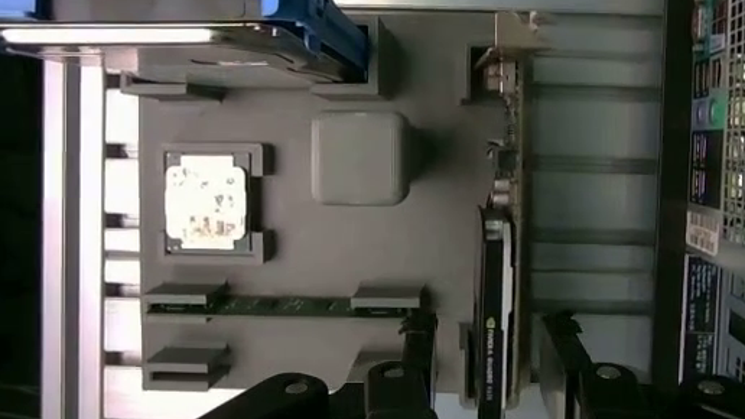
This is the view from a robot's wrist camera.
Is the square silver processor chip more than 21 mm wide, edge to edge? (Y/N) Y
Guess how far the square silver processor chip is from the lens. 299 mm
